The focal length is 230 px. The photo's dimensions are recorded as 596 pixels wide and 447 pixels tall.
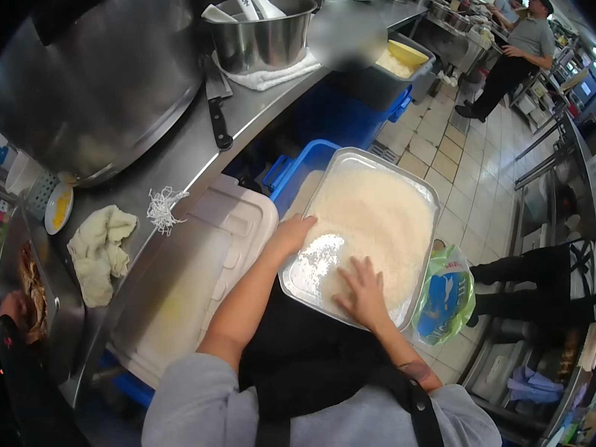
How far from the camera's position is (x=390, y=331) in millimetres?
405

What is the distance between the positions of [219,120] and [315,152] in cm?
54.2

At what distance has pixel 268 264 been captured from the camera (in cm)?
41.1

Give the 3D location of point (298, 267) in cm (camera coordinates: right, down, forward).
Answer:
(0.1, 10.5, 54.0)

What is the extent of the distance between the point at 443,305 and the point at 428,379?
0.499 meters

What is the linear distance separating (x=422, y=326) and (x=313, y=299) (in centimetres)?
46.9

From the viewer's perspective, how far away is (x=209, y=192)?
490 mm

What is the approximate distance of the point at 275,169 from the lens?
0.651m

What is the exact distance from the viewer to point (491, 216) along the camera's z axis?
1.262m

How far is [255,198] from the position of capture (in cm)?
48.2

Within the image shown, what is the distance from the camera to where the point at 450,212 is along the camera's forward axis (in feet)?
4.042

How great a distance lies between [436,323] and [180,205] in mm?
836

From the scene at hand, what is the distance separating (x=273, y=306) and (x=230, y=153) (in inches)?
16.74

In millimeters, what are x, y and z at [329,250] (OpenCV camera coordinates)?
(78, 67, 559)

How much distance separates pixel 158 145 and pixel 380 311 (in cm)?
51.1

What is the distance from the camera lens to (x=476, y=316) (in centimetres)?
99.7

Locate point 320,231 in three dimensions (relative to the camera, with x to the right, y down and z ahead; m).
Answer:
(0.056, 0.020, 0.571)

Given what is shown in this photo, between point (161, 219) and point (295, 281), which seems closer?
point (161, 219)

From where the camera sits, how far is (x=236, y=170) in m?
1.092
